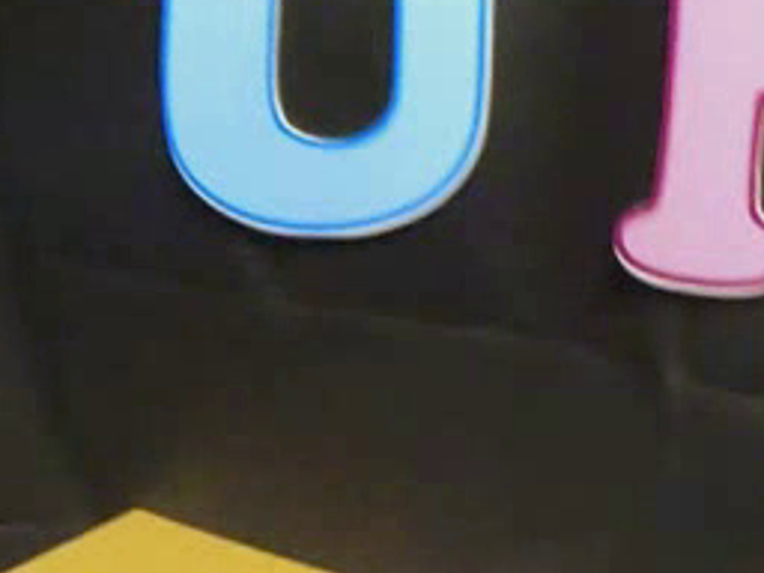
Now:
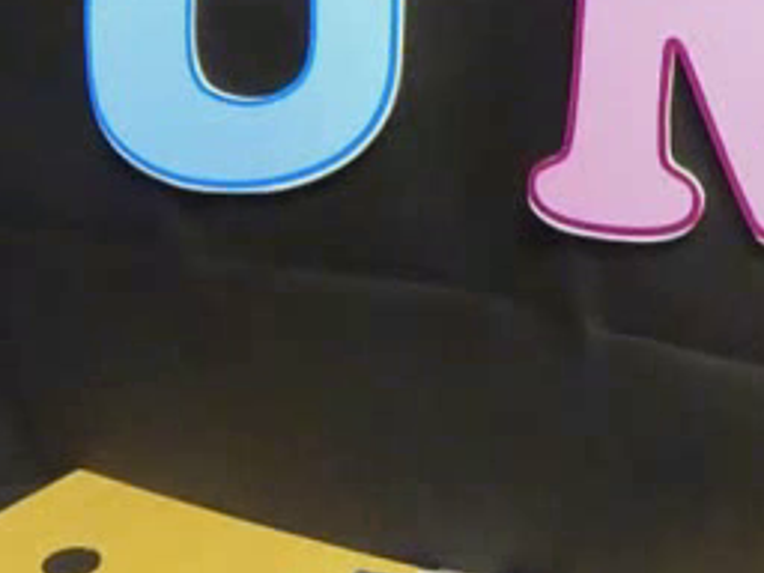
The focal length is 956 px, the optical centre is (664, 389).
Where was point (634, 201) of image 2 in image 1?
[723, 254]
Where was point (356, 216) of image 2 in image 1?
[438, 263]
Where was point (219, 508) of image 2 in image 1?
[284, 553]
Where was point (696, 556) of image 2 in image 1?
out of view
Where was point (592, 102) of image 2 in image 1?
[682, 154]
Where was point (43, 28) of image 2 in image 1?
[117, 61]
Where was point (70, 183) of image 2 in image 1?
[142, 220]
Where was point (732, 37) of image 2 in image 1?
out of view
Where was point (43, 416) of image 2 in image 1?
[105, 453]
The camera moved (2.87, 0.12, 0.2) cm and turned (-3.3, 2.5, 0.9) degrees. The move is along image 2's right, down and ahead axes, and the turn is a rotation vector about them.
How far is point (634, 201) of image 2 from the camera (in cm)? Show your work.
Match in image 1: (723, 254)
Lens distortion: too large to triangulate
Estimated depth ≈ 59.4 cm
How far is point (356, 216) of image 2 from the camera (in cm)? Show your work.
Match in image 1: (438, 263)
Lens distortion: too large to triangulate
Estimated depth ≈ 65.9 cm
